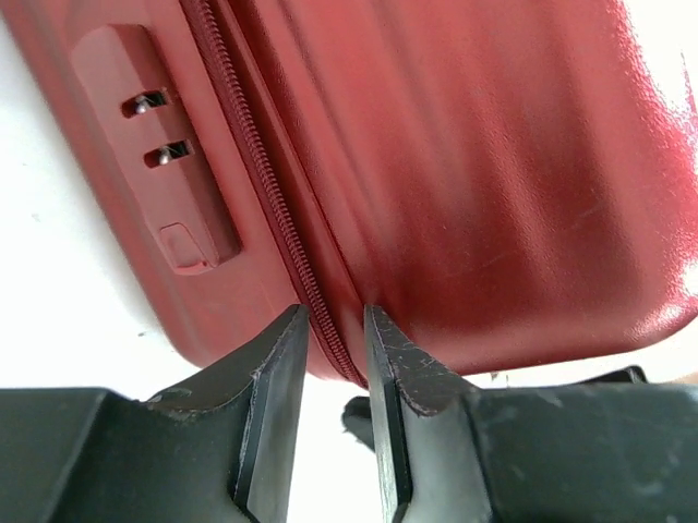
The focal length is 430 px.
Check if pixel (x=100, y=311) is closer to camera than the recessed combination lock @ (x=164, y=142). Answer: No
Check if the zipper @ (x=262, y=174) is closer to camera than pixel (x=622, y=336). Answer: No
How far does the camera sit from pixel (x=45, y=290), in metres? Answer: Approx. 0.186 m
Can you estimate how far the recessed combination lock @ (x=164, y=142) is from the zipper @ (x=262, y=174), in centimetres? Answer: Approx. 3.5 cm
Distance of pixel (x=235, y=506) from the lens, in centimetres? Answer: Approx. 6.9 cm
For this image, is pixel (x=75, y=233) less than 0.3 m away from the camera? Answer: Yes
